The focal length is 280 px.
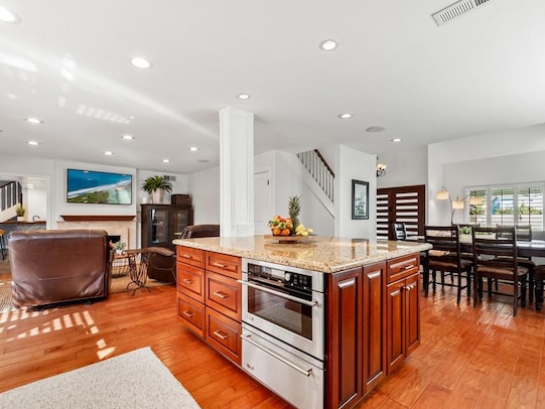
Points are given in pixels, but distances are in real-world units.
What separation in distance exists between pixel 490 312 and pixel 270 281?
3012mm

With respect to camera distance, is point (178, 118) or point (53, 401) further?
point (178, 118)

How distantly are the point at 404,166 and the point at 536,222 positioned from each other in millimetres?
3118

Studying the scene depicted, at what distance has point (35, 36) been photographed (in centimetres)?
194

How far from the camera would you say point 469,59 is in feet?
7.55

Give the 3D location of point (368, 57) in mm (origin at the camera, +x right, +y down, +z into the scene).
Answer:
(765, -1172, 2263)

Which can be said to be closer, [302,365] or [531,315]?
[302,365]

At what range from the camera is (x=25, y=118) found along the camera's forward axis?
3.58m

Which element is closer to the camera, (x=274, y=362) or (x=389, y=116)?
(x=274, y=362)

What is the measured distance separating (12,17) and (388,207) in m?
7.97

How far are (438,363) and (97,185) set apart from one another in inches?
288

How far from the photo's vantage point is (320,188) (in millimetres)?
5933

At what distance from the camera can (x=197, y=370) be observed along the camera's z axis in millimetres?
2067

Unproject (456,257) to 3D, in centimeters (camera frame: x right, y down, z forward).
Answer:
(242, 70, 368)

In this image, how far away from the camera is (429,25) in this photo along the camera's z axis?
1.88m

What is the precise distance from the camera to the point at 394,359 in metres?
1.92

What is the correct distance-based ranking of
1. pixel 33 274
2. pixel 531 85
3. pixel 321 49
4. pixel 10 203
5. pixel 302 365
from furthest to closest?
1. pixel 10 203
2. pixel 33 274
3. pixel 531 85
4. pixel 321 49
5. pixel 302 365

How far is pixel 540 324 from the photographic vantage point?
2.87 metres

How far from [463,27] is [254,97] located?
6.06ft

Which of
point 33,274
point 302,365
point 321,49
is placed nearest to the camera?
point 302,365

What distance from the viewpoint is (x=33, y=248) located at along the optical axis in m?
3.24

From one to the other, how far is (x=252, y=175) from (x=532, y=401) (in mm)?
3031

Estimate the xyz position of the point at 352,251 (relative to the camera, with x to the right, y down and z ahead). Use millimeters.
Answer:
(526, 311, 1855)
